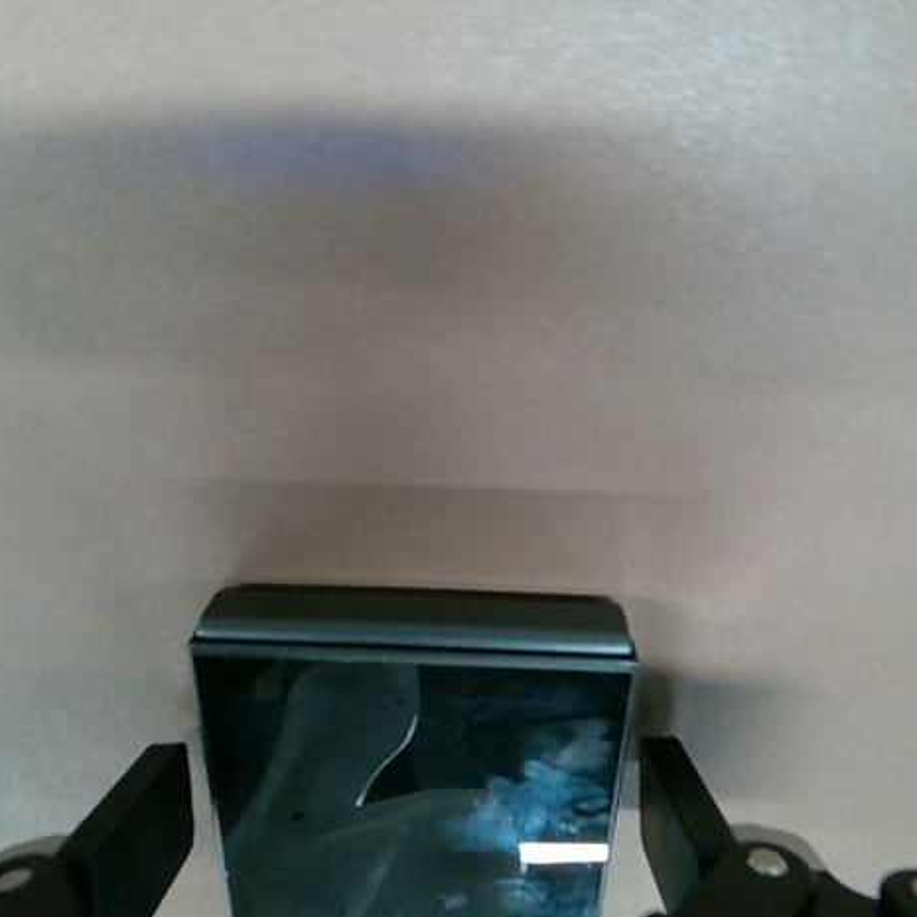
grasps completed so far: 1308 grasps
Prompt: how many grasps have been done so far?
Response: 1308 grasps have been completed so far.

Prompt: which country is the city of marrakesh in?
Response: marrakesh is in morocco.

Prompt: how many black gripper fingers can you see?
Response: two

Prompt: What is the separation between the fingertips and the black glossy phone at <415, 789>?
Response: 0.034m

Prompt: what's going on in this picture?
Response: a dark, glossy, squarish object sits between two black gripper fingers on a plain beige-grey surface.

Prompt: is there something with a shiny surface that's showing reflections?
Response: yes, there is

